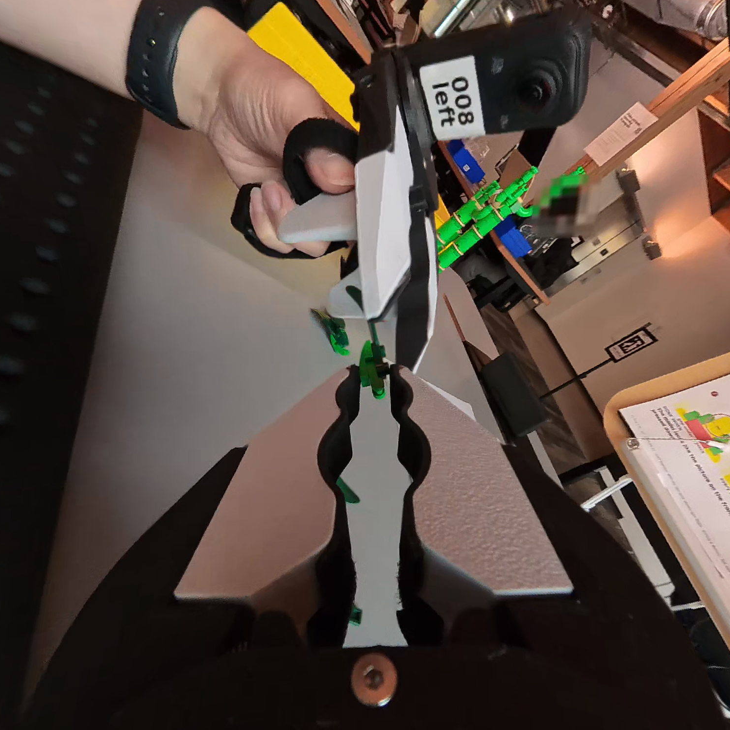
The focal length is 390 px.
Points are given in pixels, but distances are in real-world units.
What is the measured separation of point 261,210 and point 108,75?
0.121 meters

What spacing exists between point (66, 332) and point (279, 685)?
0.179 m

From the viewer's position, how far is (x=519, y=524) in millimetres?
71

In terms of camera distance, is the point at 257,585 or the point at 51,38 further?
the point at 51,38

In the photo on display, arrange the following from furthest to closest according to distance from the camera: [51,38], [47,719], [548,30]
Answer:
[51,38], [548,30], [47,719]

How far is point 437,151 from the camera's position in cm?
331.9

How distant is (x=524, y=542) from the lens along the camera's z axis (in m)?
0.068

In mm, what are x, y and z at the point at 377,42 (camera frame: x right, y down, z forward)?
(143, -3091, 4205)

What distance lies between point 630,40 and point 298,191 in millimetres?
7252

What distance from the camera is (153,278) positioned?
0.256 metres

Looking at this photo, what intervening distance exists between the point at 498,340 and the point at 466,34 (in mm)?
4250

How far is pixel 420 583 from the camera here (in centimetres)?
6.9

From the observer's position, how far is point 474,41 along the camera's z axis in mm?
207

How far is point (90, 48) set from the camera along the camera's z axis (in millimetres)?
236

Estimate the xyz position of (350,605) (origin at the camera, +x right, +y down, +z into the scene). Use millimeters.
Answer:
(-8, 137, 210)

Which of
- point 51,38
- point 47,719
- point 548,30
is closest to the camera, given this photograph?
point 47,719

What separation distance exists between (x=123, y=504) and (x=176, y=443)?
1.55 inches

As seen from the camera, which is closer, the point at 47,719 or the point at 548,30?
the point at 47,719

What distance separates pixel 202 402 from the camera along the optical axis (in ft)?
0.743

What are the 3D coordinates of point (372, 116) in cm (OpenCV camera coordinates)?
(0.3, -9.5, 16.4)

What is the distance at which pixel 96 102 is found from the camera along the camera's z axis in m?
0.281
